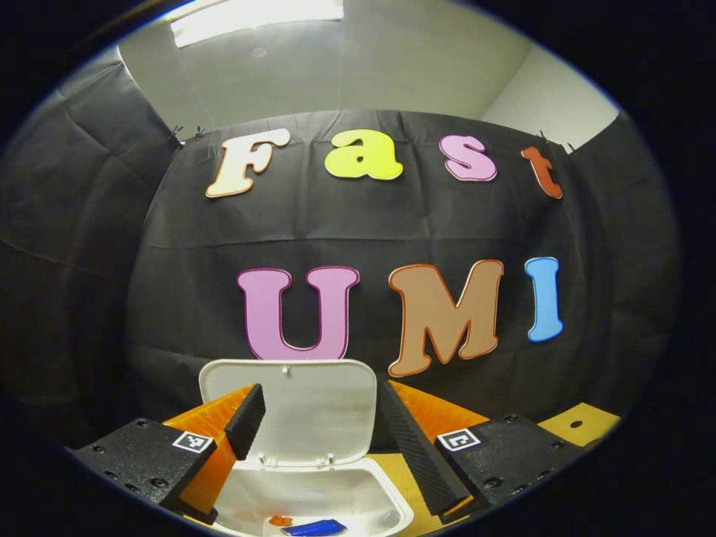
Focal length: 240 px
(1) Distance of the surface at <473, 404> from the lens? Tell me briefly.
Solution: It's 0.516 metres away.
(2) Can you tell how far the surface at <328, 221> is from the camera? Tell me briefly.
Solution: Roughly 0.593 metres.
(3) In the actual world, the surface at <189, 329> is how far from the surface at <139, 162>? Tell me briefly.
Solution: ~0.682 metres
(4) depth from camera for the surface at <380, 205>
Tell me briefly.
Solution: Its depth is about 0.610 metres.
(5) The surface at <432, 367> — depth? Tell me briefly.
Solution: Roughly 0.536 metres.
(6) How much distance separates the camera from the surface at <139, 162>? Tell me briefly.
Solution: The depth is 0.462 metres.
